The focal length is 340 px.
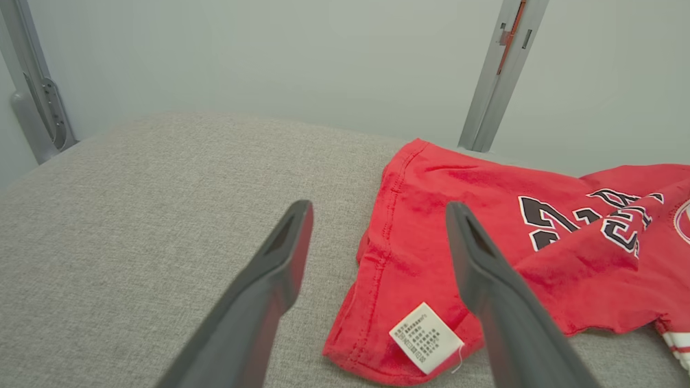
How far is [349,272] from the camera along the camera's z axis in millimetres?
238

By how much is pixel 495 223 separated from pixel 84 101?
98.8 centimetres

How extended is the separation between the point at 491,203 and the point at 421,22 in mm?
455

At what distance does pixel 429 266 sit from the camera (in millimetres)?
241

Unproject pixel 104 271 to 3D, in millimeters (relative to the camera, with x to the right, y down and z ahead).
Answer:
(-158, 51, 227)

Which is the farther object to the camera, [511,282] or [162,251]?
[162,251]

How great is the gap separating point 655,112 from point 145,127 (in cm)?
91.7

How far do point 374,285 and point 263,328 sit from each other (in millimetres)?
144

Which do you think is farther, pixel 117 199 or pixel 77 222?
pixel 117 199

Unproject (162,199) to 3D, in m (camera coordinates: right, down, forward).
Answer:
(-0.152, 0.005, 0.289)

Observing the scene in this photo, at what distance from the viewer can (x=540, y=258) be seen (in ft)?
0.72

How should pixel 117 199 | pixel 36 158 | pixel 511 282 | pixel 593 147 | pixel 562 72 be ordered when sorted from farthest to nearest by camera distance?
pixel 36 158 → pixel 593 147 → pixel 562 72 → pixel 117 199 → pixel 511 282

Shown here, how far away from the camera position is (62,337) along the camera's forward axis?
18.9cm

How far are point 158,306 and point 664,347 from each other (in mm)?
334

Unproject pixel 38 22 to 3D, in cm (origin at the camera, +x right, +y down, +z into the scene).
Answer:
(-68.2, -38.2, 74.6)

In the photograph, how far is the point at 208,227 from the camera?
26.5cm

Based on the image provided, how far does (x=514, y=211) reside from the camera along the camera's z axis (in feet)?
1.02

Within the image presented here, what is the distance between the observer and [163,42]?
0.73 m

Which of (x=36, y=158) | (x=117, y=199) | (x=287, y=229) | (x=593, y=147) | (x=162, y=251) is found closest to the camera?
(x=287, y=229)

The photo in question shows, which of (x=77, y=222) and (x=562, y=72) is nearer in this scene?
(x=77, y=222)

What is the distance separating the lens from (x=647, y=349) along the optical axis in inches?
7.98

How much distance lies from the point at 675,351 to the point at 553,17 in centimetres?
60.1

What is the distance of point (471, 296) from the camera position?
0.08 m
